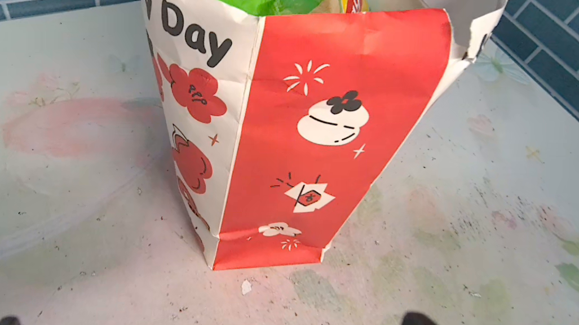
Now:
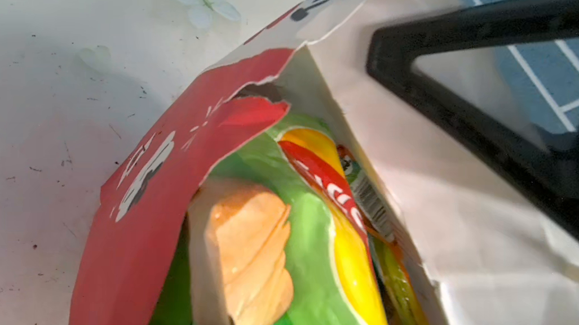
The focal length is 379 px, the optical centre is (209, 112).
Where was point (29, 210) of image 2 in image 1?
hidden
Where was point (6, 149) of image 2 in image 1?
hidden
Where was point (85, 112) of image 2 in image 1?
hidden
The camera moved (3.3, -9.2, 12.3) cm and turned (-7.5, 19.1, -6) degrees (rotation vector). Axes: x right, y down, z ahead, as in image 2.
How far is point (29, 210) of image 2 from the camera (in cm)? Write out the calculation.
Match in image 1: hidden, so can't triangulate
Depth ~ 30.3 cm
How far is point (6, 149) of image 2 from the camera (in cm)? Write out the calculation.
Match in image 1: hidden, so can't triangulate
Depth ~ 31.4 cm
